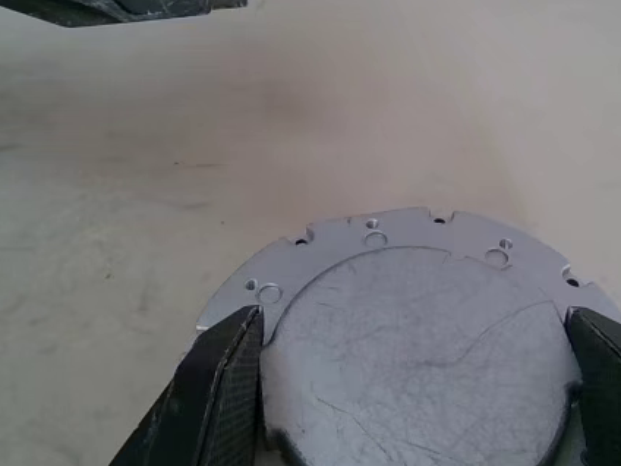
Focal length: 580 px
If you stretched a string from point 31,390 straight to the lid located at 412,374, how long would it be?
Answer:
96 millimeters
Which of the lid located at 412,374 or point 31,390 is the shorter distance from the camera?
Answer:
the lid located at 412,374
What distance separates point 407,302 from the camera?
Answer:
102 millimeters
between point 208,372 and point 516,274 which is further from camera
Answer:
point 516,274
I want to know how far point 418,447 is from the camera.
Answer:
84 millimeters
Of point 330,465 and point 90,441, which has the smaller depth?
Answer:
point 330,465
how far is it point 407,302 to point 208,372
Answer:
38 millimeters
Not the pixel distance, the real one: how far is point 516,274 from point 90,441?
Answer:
98 millimeters
